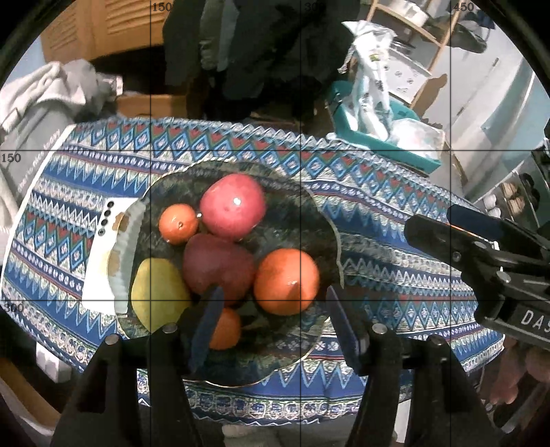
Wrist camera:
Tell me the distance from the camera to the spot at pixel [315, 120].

585 mm.

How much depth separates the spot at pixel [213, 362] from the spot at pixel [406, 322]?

65 mm.

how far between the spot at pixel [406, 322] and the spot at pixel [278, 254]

220 mm.

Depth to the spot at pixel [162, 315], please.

154 mm.

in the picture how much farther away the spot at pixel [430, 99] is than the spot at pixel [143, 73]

536 mm.

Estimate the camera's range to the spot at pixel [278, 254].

195 mm.

